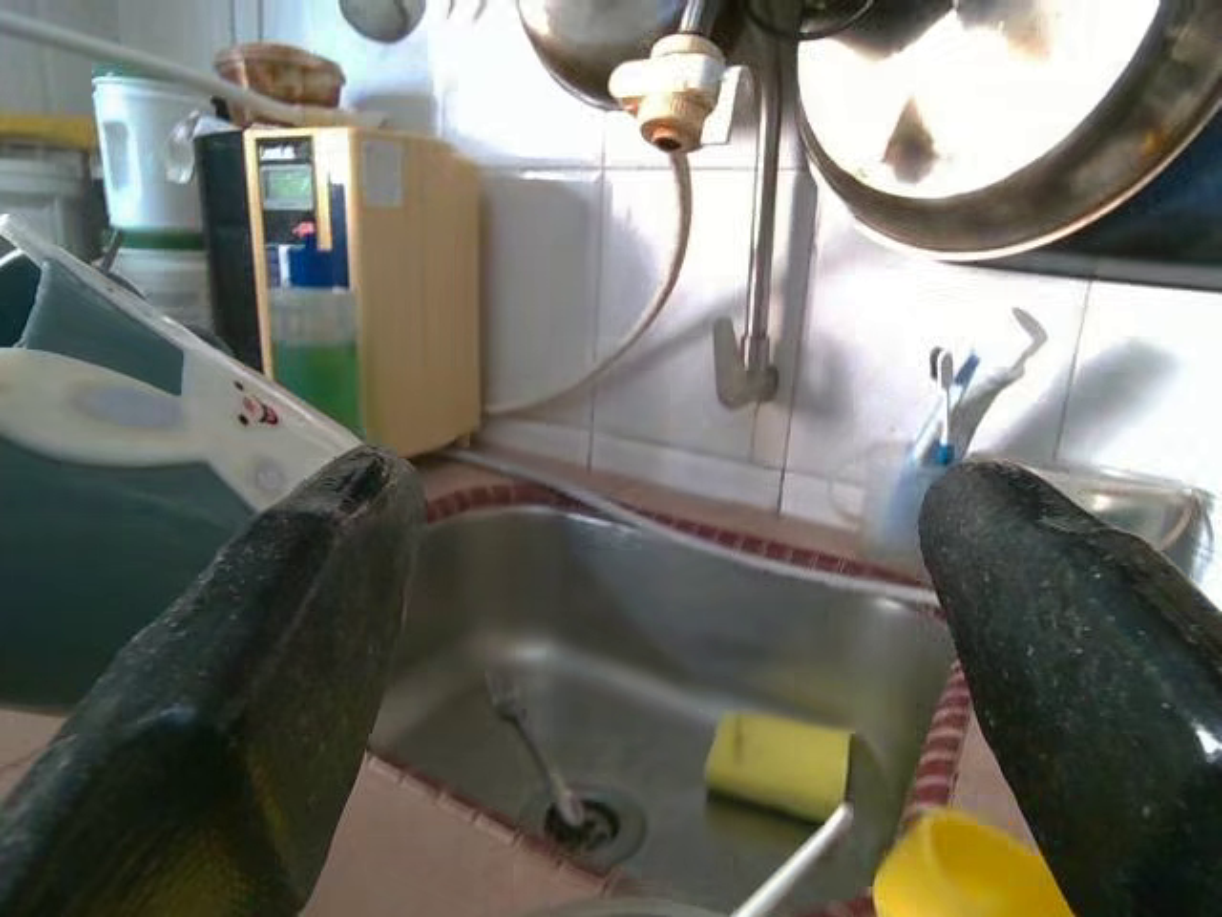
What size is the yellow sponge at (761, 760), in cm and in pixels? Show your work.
True span: about 9.4 cm
Endpoints: (710, 750), (846, 779)
Span in the image = sqrt((846 - 710)^2 + (779 - 750)^2) = 139 px
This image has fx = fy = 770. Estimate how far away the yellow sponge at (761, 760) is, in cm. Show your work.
Distance from the camera = focal length * true span / span in the image = 770 * 9.4 / 139 = 52.1 cm
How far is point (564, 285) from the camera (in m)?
0.707
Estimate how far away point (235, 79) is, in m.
0.677
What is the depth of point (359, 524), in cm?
7.7
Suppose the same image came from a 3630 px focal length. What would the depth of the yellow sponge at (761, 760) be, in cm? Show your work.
Distance from the camera = focal length * true span / span in the image = 3630 * 9.4 / 139 = 245.5 cm
